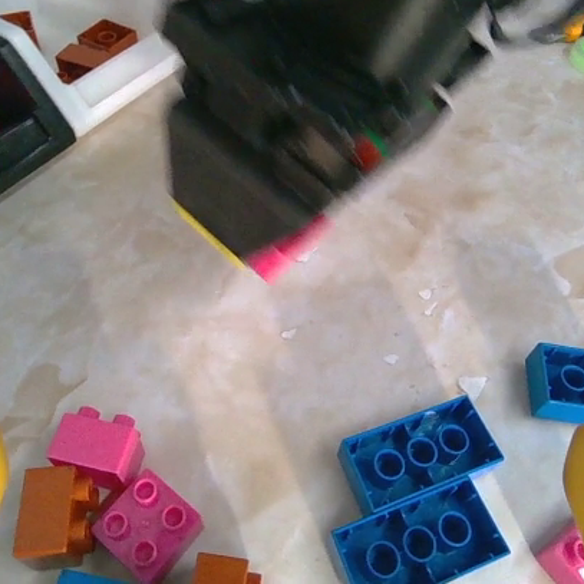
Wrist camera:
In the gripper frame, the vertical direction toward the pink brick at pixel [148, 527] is down.
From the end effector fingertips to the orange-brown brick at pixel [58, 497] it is 16.3 cm.
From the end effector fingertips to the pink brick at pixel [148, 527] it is 15.9 cm.
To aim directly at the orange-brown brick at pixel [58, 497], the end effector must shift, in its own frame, down.
